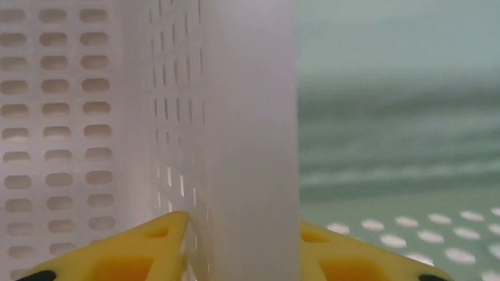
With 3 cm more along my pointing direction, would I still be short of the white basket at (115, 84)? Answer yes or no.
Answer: yes
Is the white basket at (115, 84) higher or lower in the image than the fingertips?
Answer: higher
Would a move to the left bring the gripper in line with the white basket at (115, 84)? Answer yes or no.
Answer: yes
